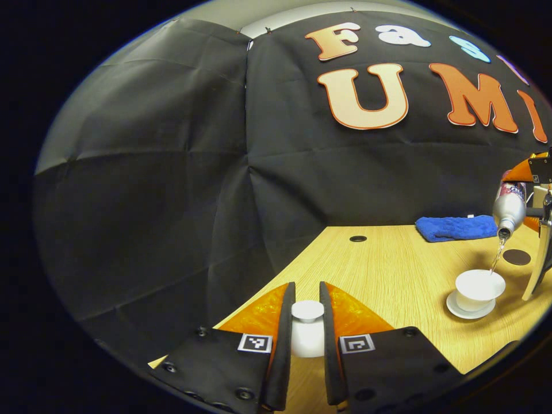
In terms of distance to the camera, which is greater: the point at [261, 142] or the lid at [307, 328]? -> The point at [261, 142].
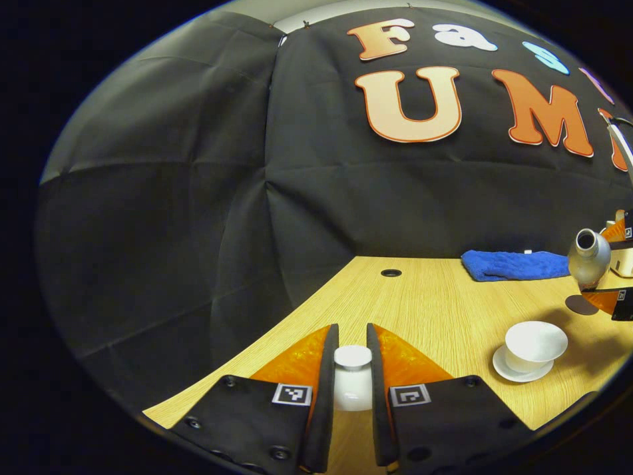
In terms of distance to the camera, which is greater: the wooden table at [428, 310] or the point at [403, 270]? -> The point at [403, 270].
